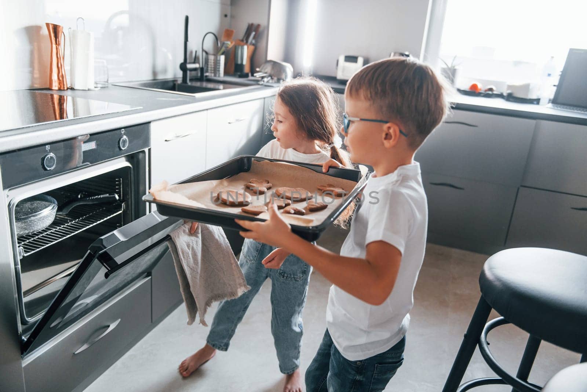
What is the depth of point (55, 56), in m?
1.775
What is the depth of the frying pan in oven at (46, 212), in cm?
126.7
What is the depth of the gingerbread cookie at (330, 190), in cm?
104.6
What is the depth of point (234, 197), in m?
0.961
